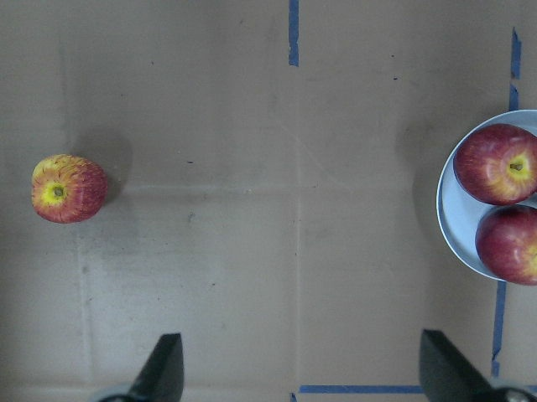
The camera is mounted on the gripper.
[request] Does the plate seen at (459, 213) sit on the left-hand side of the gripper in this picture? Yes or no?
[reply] no
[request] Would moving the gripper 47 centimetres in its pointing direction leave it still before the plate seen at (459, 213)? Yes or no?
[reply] no
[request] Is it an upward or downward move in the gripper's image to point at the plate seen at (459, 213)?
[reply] up
